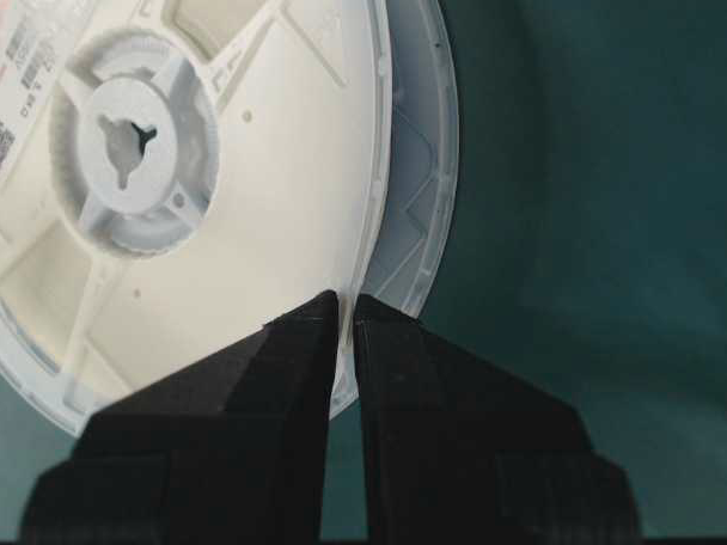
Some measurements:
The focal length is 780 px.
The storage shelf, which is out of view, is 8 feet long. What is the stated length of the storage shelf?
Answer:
8 feet
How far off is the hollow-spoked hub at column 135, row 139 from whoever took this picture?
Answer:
The hollow-spoked hub at column 135, row 139 sits about 20.7 centimeters away.
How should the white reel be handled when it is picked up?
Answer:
It should be gripped gently at the rim so that its thin flanges are not bent or cracked.
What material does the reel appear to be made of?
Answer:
It appears to be made of plastic.
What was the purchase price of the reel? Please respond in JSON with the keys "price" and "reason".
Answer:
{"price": null, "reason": "The purchase price cannot be determined from the photo."}
